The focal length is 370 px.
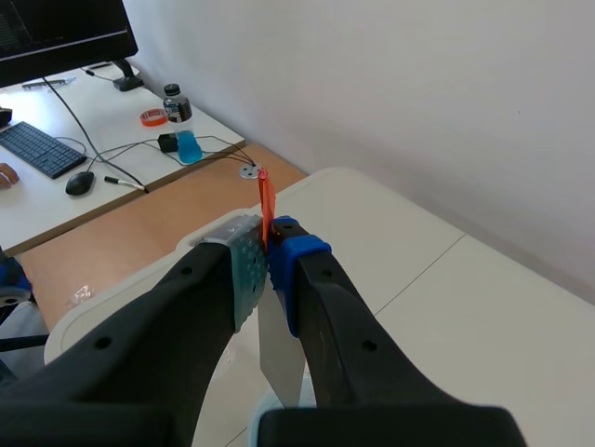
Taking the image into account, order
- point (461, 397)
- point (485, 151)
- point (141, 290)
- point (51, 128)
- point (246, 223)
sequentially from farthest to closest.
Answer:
point (51, 128) → point (485, 151) → point (141, 290) → point (461, 397) → point (246, 223)

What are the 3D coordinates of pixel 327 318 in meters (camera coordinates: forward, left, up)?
(0.075, -0.005, -0.020)

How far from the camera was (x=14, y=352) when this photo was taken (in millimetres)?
1422

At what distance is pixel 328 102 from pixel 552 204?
1.612 ft

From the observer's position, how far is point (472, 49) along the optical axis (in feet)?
1.782

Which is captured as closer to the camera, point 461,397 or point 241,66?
point 461,397

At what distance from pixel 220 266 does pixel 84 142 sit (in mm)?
1302

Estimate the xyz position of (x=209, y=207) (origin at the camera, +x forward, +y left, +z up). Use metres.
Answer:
(0.946, 0.242, 0.038)

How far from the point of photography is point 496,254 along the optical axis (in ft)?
1.709

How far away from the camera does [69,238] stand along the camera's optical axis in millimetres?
877

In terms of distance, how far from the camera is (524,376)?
39.9cm

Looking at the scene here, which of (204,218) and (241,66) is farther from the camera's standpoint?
(241,66)

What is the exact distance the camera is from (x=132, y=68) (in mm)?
1538

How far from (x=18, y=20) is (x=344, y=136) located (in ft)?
3.369

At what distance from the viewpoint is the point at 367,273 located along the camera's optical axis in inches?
19.98

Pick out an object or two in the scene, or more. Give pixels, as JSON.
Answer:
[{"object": "thin orange handle", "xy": [267, 197]}]

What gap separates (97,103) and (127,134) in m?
0.314

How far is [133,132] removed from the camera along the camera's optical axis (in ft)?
3.957
